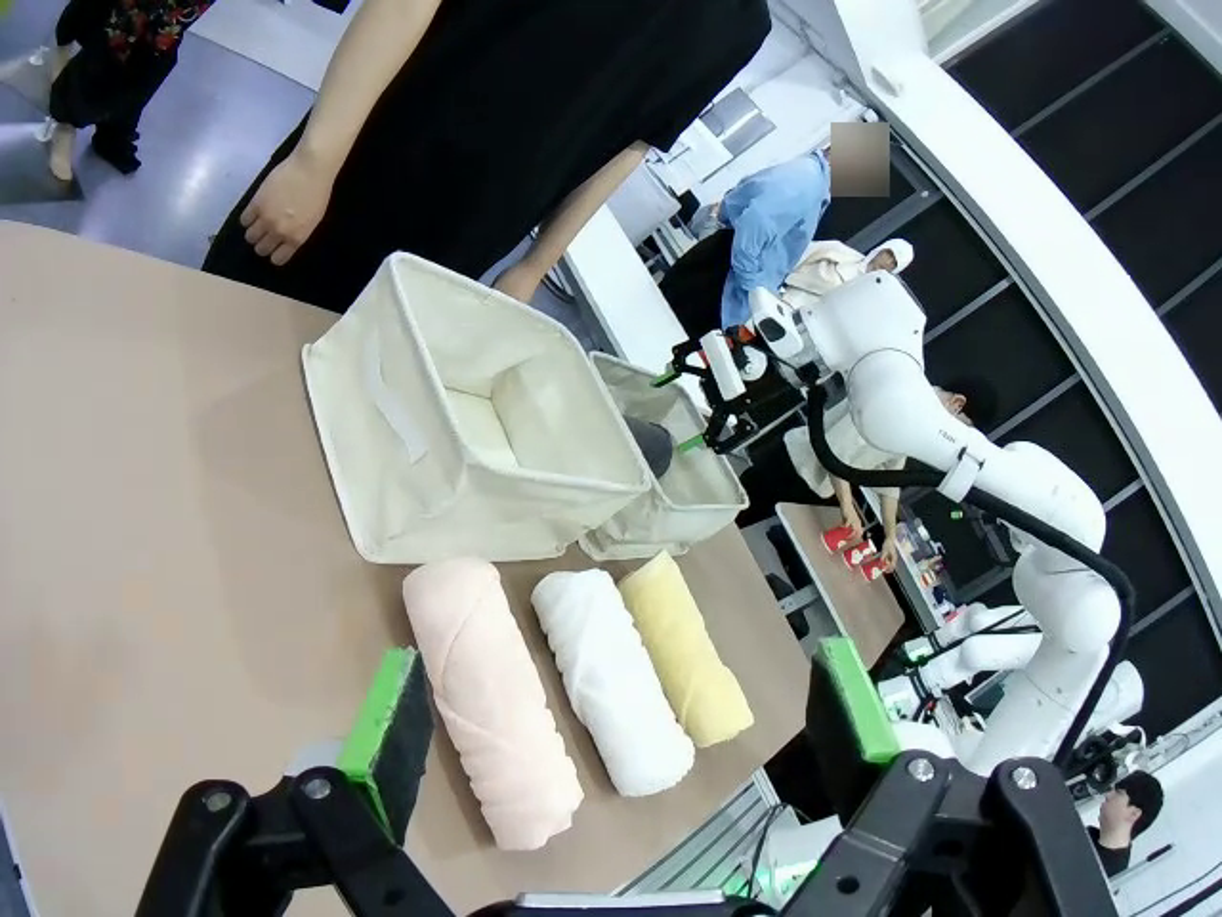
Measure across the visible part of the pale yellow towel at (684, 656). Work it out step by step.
Real size ≈ 20.6 cm
Endpoints: (640, 569), (727, 739)
Size in pixels = √((727 − 640)² + (739 − 569)²) = 191 px
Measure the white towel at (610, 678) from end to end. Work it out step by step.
Real size ≈ 21.3 cm
Endpoints: (559, 573), (664, 789)
Size in pixels = √((664 − 559)² + (789 − 573)²) = 240 px
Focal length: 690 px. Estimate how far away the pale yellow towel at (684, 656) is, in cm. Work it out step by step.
Depth = focal length × real size ÷ size in pixels = 690 × 20.6 ÷ 191 = 74.4 cm
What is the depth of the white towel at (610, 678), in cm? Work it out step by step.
Depth = focal length × real size ÷ size in pixels = 690 × 21.3 ÷ 240 = 61.2 cm
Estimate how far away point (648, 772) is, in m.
0.547
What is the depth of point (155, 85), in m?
1.157
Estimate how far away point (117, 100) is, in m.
1.092
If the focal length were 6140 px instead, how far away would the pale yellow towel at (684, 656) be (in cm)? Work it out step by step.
Depth = focal length × real size ÷ size in pixels = 6140 × 20.6 ÷ 191 = 662.2 cm
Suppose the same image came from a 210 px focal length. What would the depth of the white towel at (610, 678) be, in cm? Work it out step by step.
Depth = focal length × real size ÷ size in pixels = 210 × 21.3 ÷ 240 = 18.6 cm
